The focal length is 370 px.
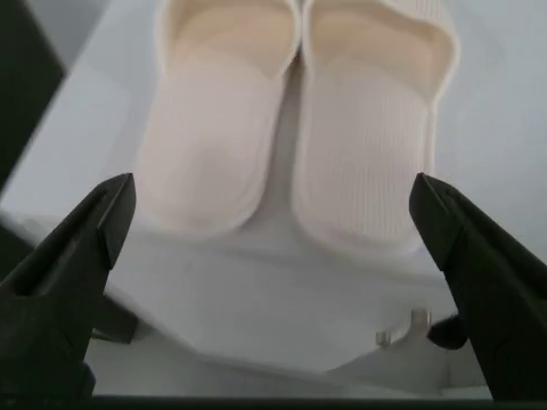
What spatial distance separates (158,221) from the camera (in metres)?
0.197

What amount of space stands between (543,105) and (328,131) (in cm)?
15.2

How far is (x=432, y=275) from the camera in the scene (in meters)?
0.204

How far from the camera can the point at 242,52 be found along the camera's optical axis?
0.252 m

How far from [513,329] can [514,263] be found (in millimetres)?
15

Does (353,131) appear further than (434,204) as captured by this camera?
Yes

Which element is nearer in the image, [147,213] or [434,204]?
[434,204]

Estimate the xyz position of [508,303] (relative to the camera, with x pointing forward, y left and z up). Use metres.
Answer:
(0.083, -0.051, -0.021)

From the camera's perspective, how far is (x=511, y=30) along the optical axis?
0.287m

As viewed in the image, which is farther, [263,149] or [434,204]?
[263,149]

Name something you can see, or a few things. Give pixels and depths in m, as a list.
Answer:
- cream slippers (218,125): 0.228 m
- white cabinet (525,136): 0.247 m

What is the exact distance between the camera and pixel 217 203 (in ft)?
0.669

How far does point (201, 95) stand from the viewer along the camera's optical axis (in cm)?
23.8

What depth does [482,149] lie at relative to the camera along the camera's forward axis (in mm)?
242

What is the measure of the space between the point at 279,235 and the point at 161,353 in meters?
0.834

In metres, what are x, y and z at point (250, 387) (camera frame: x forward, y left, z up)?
(0.861, 0.055, -0.425)

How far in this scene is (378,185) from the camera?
20.6cm

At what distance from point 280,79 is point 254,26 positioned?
49 mm
